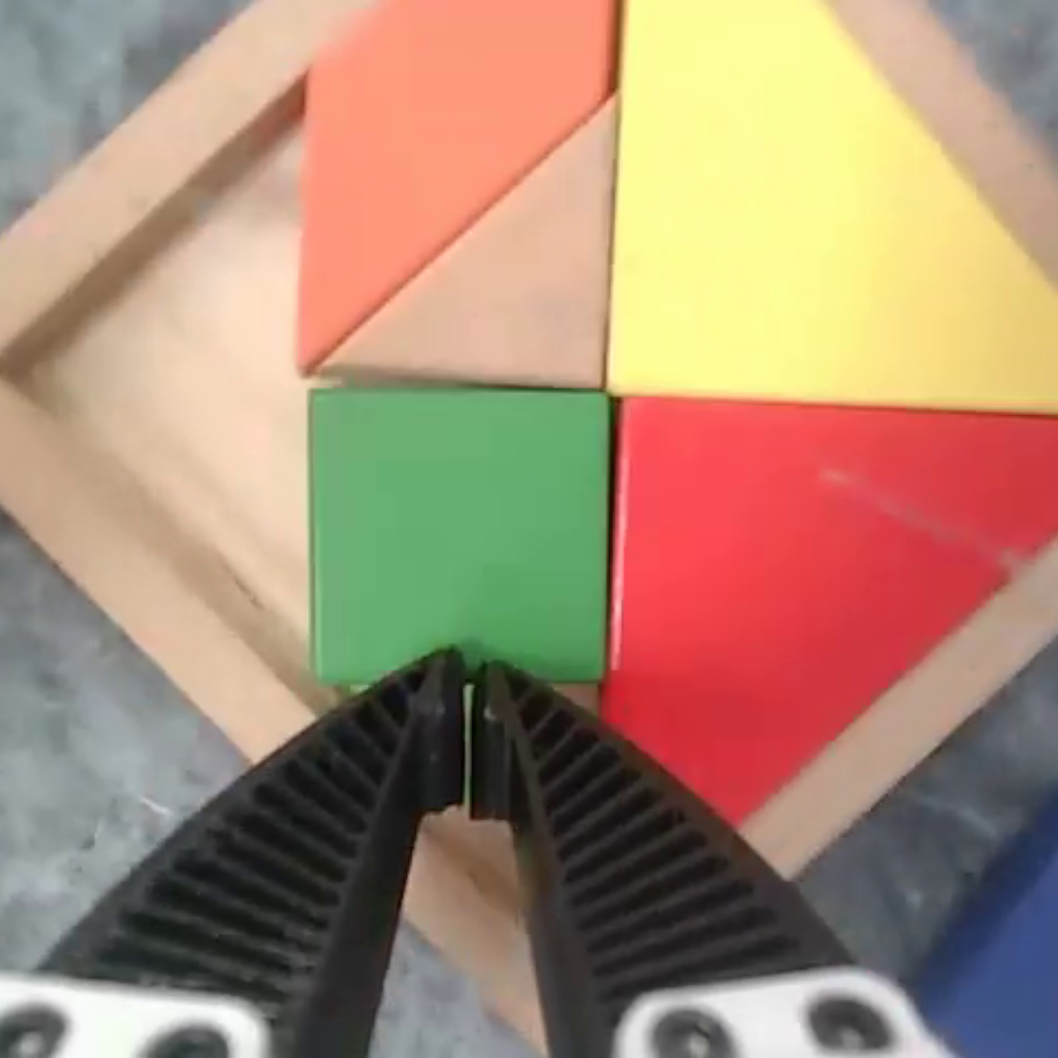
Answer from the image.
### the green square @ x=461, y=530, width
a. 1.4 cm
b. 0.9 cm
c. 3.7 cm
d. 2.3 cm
c

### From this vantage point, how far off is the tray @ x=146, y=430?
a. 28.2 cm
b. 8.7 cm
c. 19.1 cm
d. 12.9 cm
d

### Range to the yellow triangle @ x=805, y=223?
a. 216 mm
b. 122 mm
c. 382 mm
b

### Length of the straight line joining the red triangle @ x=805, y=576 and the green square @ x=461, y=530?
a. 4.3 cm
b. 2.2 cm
a

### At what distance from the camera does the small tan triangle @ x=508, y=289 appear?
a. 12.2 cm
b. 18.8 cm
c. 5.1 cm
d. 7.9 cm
a

